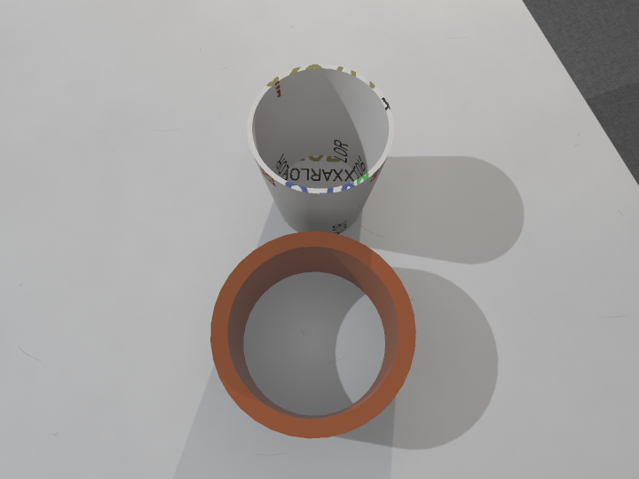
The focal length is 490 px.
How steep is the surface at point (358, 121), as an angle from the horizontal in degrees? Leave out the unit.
85

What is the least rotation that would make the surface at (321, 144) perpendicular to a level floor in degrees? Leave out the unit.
5

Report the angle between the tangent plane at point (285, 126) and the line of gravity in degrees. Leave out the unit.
5

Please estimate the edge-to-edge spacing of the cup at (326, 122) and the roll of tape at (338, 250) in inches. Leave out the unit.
0.3

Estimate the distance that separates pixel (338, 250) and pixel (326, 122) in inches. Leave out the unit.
2.9

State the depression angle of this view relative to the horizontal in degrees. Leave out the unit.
72

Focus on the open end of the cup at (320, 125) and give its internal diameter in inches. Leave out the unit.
2.4

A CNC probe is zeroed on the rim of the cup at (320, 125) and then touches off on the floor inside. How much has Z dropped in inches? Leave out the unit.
2.8

